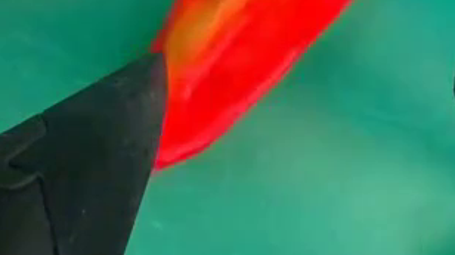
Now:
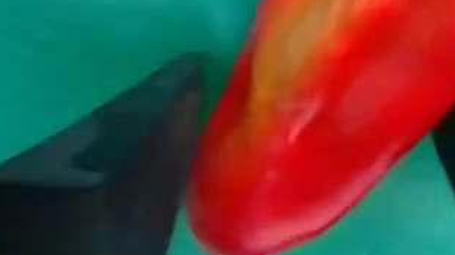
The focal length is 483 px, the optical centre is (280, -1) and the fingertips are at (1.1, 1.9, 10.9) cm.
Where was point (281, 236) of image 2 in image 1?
[178, 152]
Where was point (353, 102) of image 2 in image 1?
[225, 70]
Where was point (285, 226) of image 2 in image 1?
[182, 145]
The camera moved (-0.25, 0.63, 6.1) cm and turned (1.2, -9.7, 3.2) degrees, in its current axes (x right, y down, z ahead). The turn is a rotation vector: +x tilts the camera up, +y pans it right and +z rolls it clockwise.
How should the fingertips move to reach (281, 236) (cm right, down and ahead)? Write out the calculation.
Same point in image 1: (178, 152)
Lens distortion: small
Without the rotation = (178, 152) rotated by (-1.2, 9.7, -3.2) degrees = (270, 163)
Shift in y = 163 − 236 = -73 px
Pixels from centre = 163 − (-1) = 164 px
Depth = (focal length × move down − pixels from centre × move ahead) ÷ shift = (483 × 0.63 − 164 × 6.1) ÷ (-73) = (304.29 − 1000.4) ÷ (-73) = -696.11 ÷ (-73) = 9.5 cm
Right of the camera = (x − centre x) × depth ÷ focal length = (281 − 280) × 9.5 ÷ 483 = 0.0 cm
Down from the camera = (y − centre y) × depth ÷ focal length = (236 − (-1)) × 9.5 ÷ 483 = 4.7 cm
Offset = (right, down, depth) − fingertips = (0.0, 4.7, 9.5) − (1.1, 1.9, 10.9) = (-1.1, 2.8, -1.4) cm
Between the fingers? no
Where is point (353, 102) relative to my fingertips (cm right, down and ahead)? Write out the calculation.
Same point in image 1: (225, 70)
Lens distortion: small
Without the rotation = (225, 70) rotated by (-1.2, 9.7, -3.2) degrees = (311, 81)
Shift in x = 311 − 353 = -42 px
Pixels from centre = 311 − 280 = 31 px
Depth = (focal length × move right − pixels from centre × move ahead) ÷ shift = (483 × (-0.25) − 31 × 6.1) ÷ (-42) = (-120.75 − 189.1) ÷ (-42) = -309.85 ÷ (-42) = 7.4 cm
Right of the camera = (x − centre x) × depth ÷ focal length = (353 − 280) × 7.4 ÷ 483 = 1.1 cm
Down from the camera = (y − centre y) × depth ÷ focal length = (102 − (-1)) × 7.4 ÷ 483 = 1.6 cm
Offset = (right, down, depth) − fingertips = (1.1, 1.6, 7.4) − (1.1, 1.9, 10.9) = (0.0, -0.3, -3.5) cm
Between the fingers? maybe
